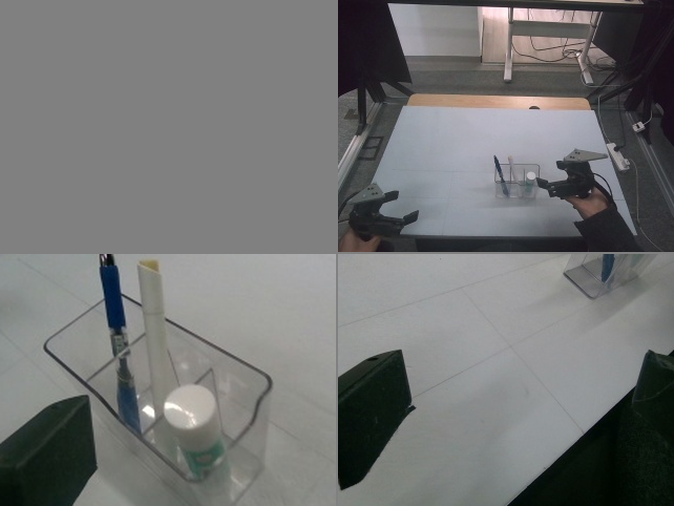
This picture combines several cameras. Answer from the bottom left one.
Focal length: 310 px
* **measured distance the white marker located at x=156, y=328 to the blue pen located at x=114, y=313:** 3.9 centimeters
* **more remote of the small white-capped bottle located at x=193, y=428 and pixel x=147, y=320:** Pixel x=147, y=320
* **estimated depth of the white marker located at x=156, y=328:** 18.3 centimeters
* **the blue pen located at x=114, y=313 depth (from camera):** 20.7 centimeters
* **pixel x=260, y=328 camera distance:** 30.1 centimeters
